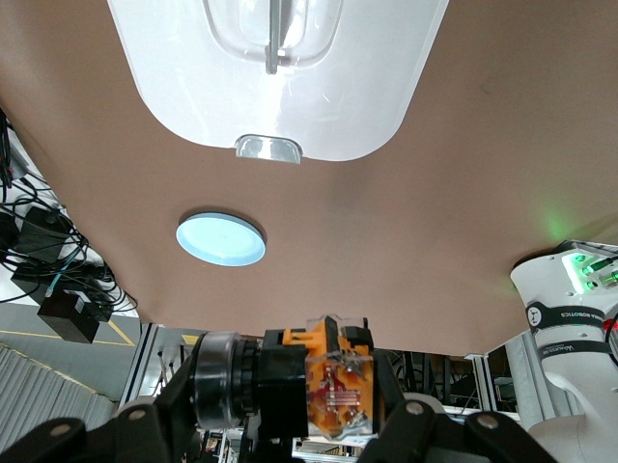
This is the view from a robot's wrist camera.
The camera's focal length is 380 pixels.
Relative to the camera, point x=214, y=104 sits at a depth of 330 mm.
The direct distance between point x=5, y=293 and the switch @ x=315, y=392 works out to 1431 mm.
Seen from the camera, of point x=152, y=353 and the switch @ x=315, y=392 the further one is point x=152, y=353.
